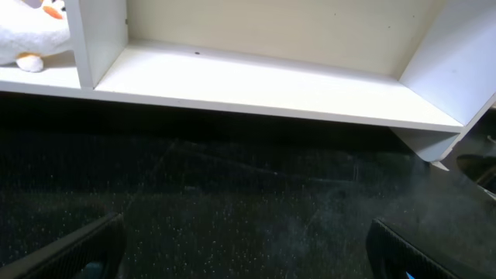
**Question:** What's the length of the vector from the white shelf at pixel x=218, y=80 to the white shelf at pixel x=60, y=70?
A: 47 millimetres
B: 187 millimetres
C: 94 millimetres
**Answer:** B

